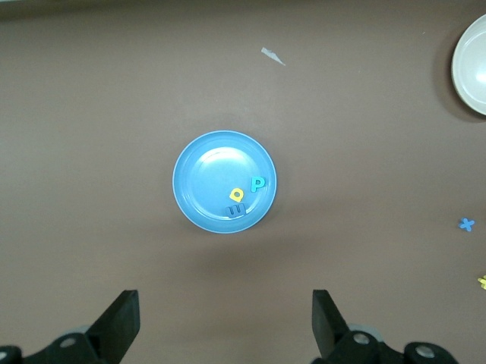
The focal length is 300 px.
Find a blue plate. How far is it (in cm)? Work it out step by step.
Pixel: (201, 175)
Edges: (187, 145), (261, 218)
Span in the image = √((261 - 187)² + (218 - 145)²) = 104 px
Physical span ≈ 19.8 cm
Distance = focal length × physical span / span in the image = 300 × 19.8 / 104 = 57.1 cm
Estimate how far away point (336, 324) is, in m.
0.12
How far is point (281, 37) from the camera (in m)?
0.56
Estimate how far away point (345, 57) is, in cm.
56.3
